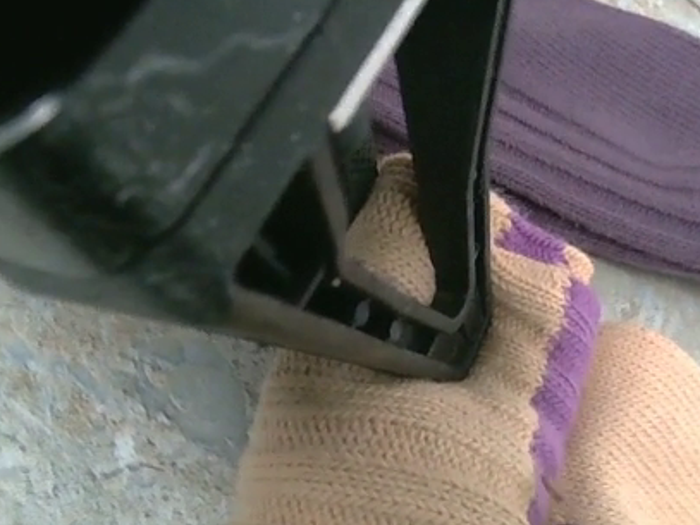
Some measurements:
proximity winner the spot at (284, 429) vs the spot at (630, 281) ... the spot at (284, 429)
proximity winner the spot at (69, 329) vs the spot at (377, 413) ... the spot at (377, 413)
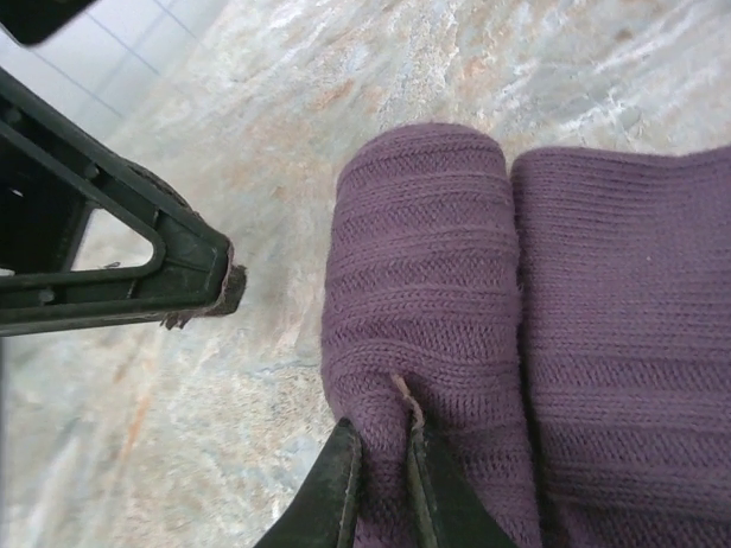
proximity winner the spot at (649, 473) vs the spot at (523, 145) ... the spot at (649, 473)
proximity winner the spot at (723, 345) vs the spot at (583, 127) ... the spot at (723, 345)
